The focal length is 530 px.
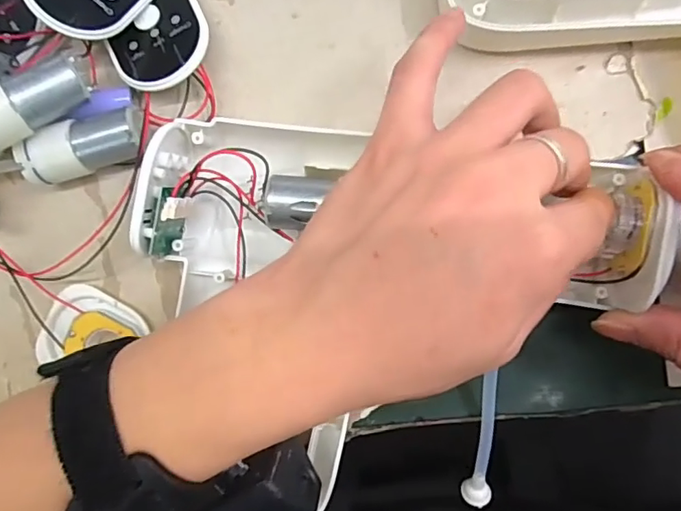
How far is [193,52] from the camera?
9.47 inches

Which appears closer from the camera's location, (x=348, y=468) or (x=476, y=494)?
(x=476, y=494)

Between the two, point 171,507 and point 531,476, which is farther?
point 531,476

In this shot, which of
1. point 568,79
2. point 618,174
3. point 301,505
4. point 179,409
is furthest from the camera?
point 568,79

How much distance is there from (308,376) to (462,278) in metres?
0.052

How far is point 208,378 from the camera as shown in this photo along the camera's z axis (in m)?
0.157

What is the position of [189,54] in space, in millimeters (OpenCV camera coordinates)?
(-69, -92, 241)

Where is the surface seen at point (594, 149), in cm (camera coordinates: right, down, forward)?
(11.9, -5.0, 25.2)

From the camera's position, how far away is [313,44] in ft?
0.845

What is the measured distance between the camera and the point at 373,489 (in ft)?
1.178

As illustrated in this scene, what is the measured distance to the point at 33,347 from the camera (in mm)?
266

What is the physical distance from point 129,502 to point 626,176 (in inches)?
8.81

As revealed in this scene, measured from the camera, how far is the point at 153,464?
0.159 m

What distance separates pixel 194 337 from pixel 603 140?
20.6 centimetres

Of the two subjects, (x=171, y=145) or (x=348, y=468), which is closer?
(x=171, y=145)

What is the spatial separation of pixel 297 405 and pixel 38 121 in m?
0.181

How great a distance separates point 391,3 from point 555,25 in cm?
7.6

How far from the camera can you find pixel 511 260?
14.8cm

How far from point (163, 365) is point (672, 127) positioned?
0.244 meters

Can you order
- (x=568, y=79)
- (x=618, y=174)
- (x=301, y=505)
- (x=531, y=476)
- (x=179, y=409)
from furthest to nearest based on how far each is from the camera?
(x=531, y=476)
(x=568, y=79)
(x=618, y=174)
(x=301, y=505)
(x=179, y=409)

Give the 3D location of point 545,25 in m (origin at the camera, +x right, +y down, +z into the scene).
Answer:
(0.092, -0.103, 0.240)

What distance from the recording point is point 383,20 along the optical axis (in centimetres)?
25.6

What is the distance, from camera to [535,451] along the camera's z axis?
1.108 ft
